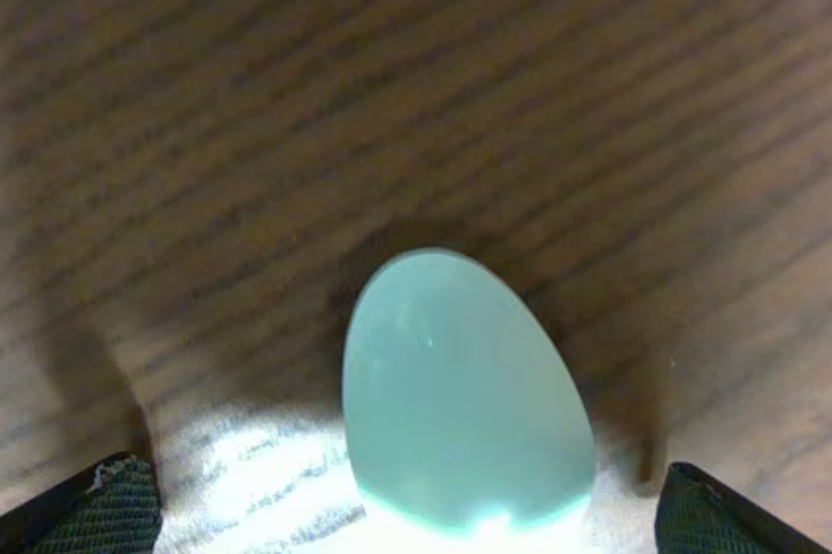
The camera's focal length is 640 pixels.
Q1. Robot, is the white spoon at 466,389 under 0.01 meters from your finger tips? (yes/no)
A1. no

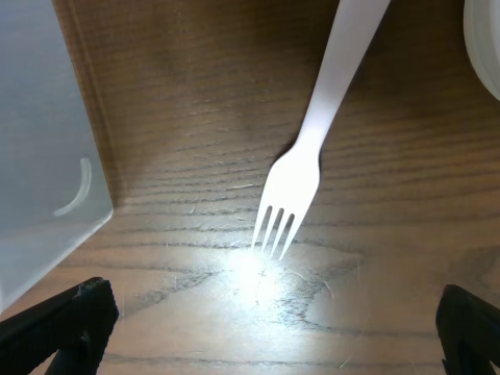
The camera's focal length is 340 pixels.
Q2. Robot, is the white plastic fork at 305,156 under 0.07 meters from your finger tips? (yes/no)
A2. no

